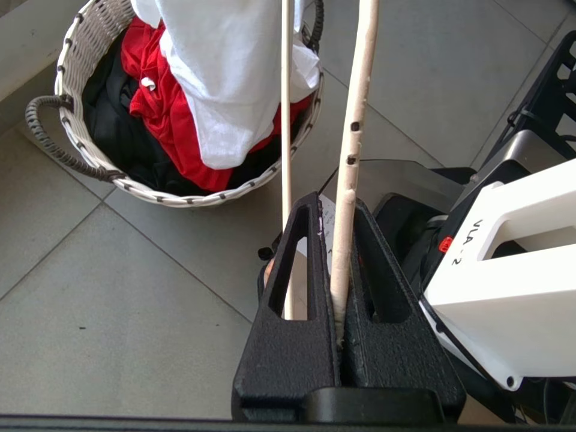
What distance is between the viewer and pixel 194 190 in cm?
58.3

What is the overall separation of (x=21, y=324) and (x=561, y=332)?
2.740ft

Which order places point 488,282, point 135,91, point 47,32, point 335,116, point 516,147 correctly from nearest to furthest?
point 488,282 → point 516,147 → point 135,91 → point 47,32 → point 335,116

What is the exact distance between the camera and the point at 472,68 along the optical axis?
1.10 m

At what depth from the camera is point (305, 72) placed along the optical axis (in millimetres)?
547

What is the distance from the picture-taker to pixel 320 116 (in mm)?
969

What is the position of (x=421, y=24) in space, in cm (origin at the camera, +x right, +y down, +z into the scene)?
(37.8, -54.3, 110.2)

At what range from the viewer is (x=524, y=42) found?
3.813 ft

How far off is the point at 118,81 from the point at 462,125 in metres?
0.86

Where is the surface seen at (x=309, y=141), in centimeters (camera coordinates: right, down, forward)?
(5.0, -17.8, 94.1)

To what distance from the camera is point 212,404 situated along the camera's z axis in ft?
2.46

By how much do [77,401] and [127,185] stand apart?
18.29 inches

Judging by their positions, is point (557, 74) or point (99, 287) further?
point (99, 287)

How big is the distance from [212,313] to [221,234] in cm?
16.6

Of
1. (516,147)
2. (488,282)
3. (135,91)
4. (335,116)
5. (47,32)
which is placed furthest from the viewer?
(335,116)

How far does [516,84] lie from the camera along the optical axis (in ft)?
3.65

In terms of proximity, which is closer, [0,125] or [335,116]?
[0,125]

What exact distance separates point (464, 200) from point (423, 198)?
0.647 feet

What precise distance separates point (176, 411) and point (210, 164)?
1.665ft

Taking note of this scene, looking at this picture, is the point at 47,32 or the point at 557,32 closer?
the point at 47,32

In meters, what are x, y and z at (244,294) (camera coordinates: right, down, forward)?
(-0.092, 0.165, 0.819)

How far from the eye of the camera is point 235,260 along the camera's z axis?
83.5 centimetres

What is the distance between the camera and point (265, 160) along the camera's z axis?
60.3 cm
